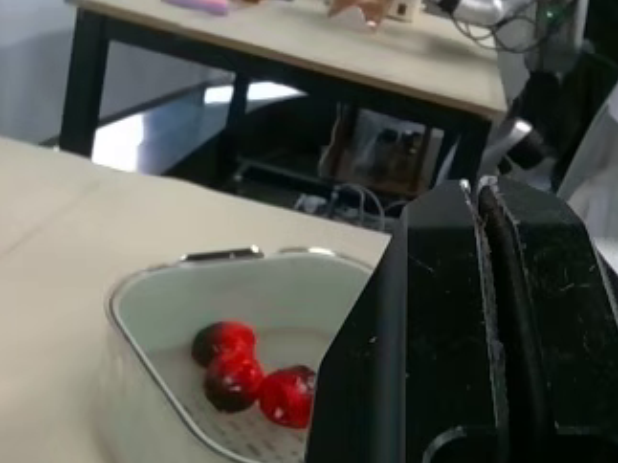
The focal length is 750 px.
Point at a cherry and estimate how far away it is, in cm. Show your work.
Position in the image: (287, 393)
Edge pixels: (287, 368), (287, 427)
Apparent size = 427 - 368 = 59 px
Physical size: about 2.7 cm
Distance from the camera = focal length * physical size / apparent size = 750 * 2.7 / 59 = 34.3 cm
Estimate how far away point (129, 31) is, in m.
1.256
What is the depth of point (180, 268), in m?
0.369
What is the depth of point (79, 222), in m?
0.546
